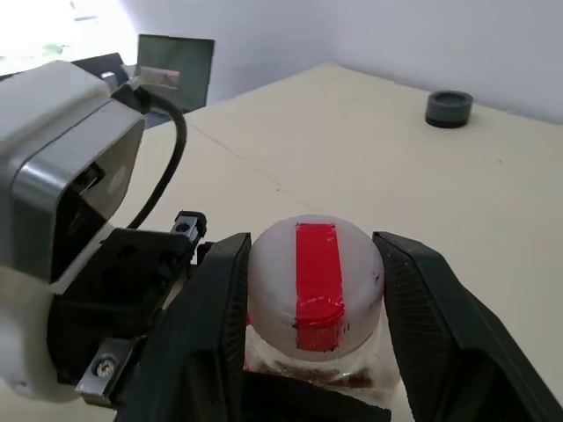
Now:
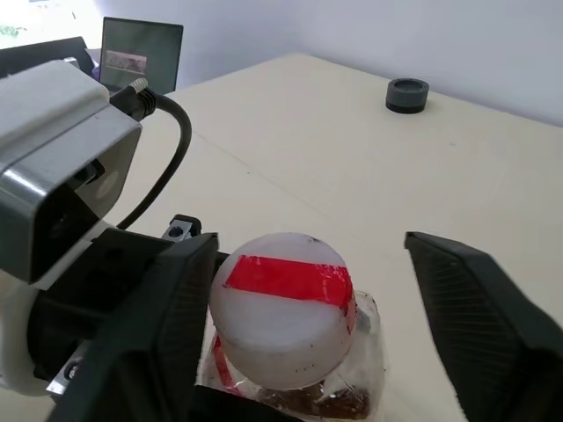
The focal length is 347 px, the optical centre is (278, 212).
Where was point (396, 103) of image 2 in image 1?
[435, 117]
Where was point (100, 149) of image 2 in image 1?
moved
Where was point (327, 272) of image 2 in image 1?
moved
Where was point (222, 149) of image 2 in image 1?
[251, 166]
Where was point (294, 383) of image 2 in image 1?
moved
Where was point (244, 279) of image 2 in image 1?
moved
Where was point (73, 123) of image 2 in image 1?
moved
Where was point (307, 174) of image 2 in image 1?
[341, 194]
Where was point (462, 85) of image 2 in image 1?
[509, 97]
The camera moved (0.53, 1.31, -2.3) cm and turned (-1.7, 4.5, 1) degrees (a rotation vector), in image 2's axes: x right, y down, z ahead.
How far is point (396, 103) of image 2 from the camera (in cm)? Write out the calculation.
In image 1: (435, 117)
Lens distortion: small
With the camera's turn undone = (435, 117) rotated by (1.7, -4.5, -1) degrees = (403, 107)
Disparity in x = 403 - 396 = 7 px, too small to triangulate
Depth ~ 54.5 cm
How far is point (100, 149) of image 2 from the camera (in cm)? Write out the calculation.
In image 1: it moved, so can't triangulate
Depth ~ 8.5 cm
